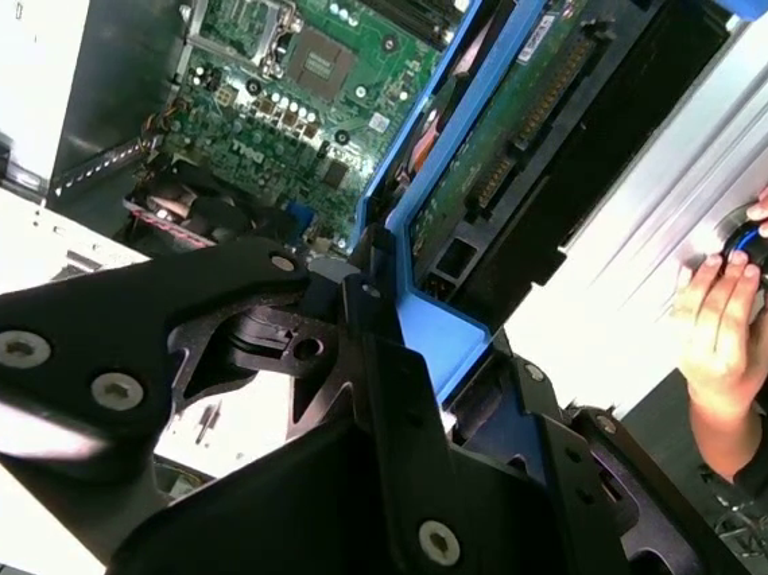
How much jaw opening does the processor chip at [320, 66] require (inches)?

1.6 in

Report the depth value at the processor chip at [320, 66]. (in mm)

385 mm

